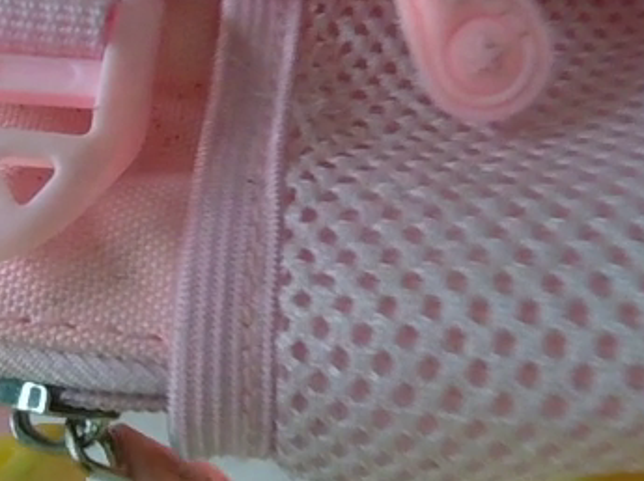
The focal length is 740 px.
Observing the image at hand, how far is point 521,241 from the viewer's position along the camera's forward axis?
7.5 centimetres

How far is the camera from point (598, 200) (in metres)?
0.077

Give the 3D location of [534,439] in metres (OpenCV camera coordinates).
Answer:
(0.020, 0.018, 0.071)

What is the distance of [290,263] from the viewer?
0.249 ft

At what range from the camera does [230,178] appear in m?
0.081

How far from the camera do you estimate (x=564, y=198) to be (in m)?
0.078

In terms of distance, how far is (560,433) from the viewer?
0.071 meters

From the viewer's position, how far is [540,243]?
0.074 meters

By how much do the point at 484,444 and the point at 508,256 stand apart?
0.059 ft

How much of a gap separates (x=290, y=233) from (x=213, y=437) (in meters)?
0.022

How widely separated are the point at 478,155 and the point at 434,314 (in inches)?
0.81

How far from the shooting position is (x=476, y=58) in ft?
0.261

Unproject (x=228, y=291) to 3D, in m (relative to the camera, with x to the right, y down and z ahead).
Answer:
(-0.010, 0.005, 0.075)

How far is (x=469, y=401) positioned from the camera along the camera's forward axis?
71 mm

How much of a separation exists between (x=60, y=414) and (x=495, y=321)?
0.158ft

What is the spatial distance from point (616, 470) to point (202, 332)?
4.2cm

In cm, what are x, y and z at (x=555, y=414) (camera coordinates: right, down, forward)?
(2.1, 1.6, 7.0)
